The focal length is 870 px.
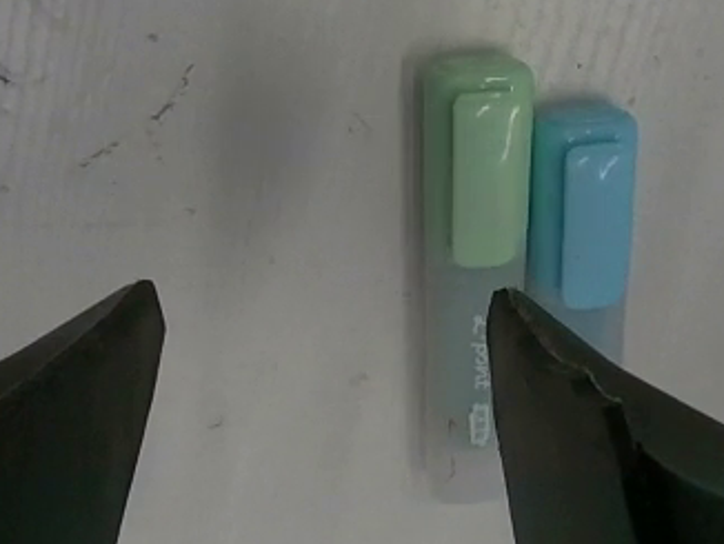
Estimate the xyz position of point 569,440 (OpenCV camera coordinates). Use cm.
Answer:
(2.2, 1.8, 9.3)

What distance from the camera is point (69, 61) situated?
183 mm

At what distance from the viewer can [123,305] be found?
129mm

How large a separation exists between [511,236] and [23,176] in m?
0.111

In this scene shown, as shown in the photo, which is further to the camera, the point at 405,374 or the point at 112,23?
the point at 405,374

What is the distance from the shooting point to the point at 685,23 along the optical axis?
0.191m

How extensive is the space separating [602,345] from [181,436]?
0.365 ft

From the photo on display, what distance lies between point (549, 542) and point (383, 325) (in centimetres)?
12.0

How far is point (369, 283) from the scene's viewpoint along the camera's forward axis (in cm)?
21.5

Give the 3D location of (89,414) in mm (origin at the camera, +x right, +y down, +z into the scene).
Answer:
(-35, 18, 112)

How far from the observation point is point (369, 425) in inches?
9.29

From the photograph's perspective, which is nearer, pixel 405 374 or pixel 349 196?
pixel 349 196

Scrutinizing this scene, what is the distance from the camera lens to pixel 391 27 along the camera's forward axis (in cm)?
18.5

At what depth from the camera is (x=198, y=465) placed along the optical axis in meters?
0.237

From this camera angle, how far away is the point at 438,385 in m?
0.232

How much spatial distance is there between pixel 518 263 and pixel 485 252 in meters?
0.012

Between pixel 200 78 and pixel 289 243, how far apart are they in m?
0.045

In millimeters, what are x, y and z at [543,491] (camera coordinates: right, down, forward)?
(21, 26, 105)

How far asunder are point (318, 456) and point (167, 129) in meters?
0.099

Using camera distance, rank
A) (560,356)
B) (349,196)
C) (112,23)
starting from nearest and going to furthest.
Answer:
(560,356), (112,23), (349,196)

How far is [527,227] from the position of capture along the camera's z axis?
0.653 ft

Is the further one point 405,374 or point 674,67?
point 405,374

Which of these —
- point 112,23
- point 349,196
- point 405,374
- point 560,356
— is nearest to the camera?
point 560,356
